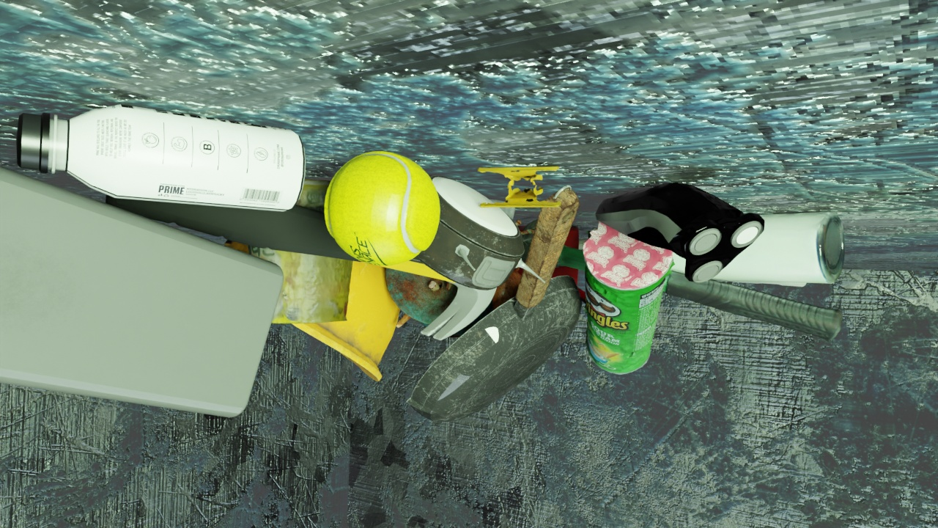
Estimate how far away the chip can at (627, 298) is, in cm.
63.9
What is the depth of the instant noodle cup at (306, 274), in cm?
53.3
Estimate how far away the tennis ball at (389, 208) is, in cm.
38.8
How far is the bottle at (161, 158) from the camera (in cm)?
30.6
